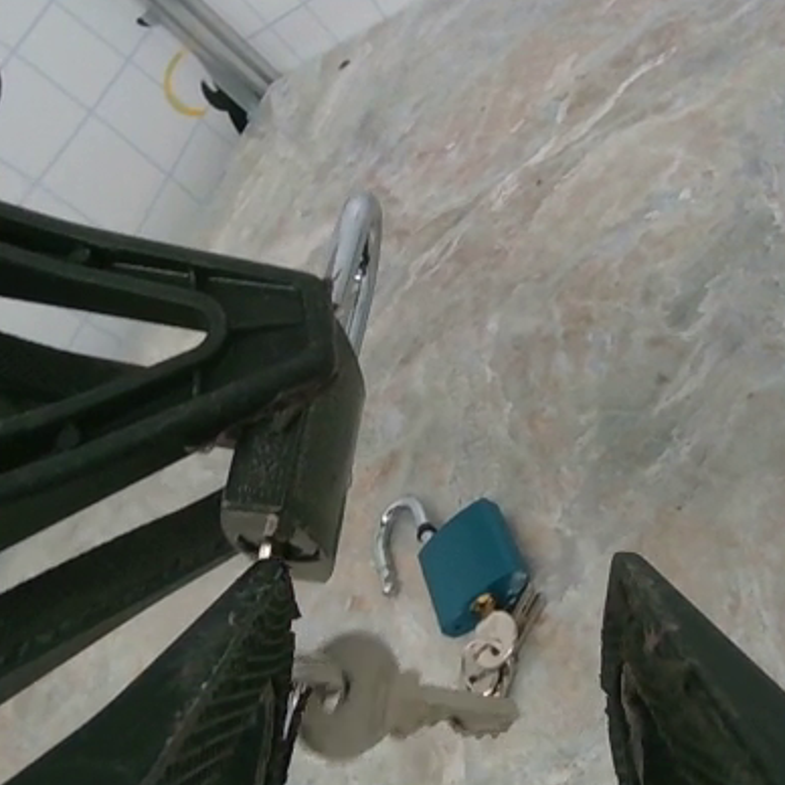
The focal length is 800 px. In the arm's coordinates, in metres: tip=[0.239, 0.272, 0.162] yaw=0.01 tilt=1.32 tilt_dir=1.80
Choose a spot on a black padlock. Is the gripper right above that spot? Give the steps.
Black padlock: pixel (298, 468)
Going straight down, the gripper lands: right of the picture
Gap right in the picture ≈ -0.007 m
Gap up in the picture ≈ 0.011 m
Picture right, in the arm's axes = (cos(yaw), sin(yaw)) = (cos(0.01), sin(0.01)) = (1.000, 0.010)
Picture up, in the arm's axes = (-sin(yaw), cos(yaw)) = (-0.010, 1.000)
Move = gap right * picture right + gap up * picture up = -0.007 * (1.000, 0.010) + 0.011 * (-0.010, 1.000) = (-0.007, 0.011) m
New position = tip + move = (0.239, 0.272) + (-0.007, 0.011) = (0.232, 0.283) m
Distance to move = sqrt((-0.007)^2 + 0.011^2) = 0.013 m
Lined up (within 0.02 m)? 0.013 < 0.02, so yes
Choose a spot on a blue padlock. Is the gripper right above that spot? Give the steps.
Blue padlock: pixel (470, 561)
Going straight down, the gripper lands: right of the picture
Gap right in the picture ≈ -0.102 m
Gap up in the picture ≈ 0.092 m
Picture right, in the arm's axes = (cos(yaw), sin(yaw)) = (cos(0.01), sin(0.01)) = (1.000, 0.010)
Picture up, in the arm's axes = (-sin(yaw), cos(yaw)) = (-0.010, 1.000)
Move = gap right * picture right + gap up * picture up = -0.102 * (1.000, 0.010) + 0.092 * (-0.010, 1.000) = (-0.103, 0.091) m
New position = tip + move = (0.239, 0.272) + (-0.103, 0.091) = (0.136, 0.363) m
Distance to move = sqrt((-0.103)^2 + 0.091^2) = 0.137 m
Lined up (within 0.02 m)? 0.137 >= 0.02, so no
